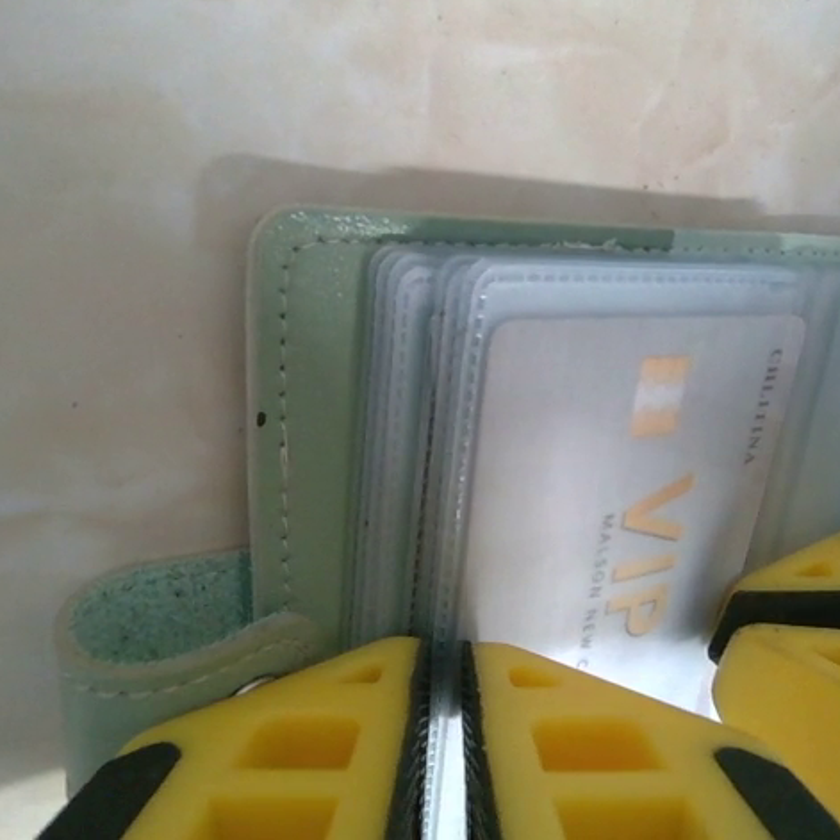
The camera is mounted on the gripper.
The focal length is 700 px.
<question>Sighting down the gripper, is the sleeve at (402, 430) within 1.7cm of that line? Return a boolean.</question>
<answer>false</answer>
